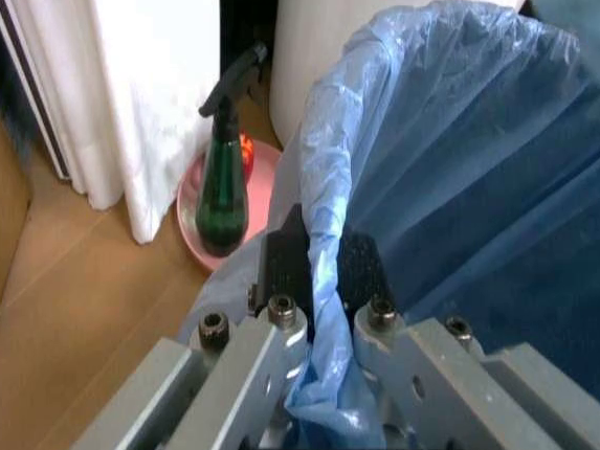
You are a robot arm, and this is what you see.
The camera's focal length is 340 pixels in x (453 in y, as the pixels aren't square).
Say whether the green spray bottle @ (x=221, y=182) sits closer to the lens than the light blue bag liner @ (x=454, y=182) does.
no
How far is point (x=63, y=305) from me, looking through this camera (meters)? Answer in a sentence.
Point (x=63, y=305) sits 0.438 m from the camera.
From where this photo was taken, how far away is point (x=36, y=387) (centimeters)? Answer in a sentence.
In this image, the depth of point (x=36, y=387) is roughly 39.2 cm.
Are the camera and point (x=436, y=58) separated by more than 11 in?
no
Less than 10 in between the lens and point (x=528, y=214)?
yes
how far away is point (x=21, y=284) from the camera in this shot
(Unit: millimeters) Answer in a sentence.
Point (x=21, y=284) sits 437 mm from the camera.
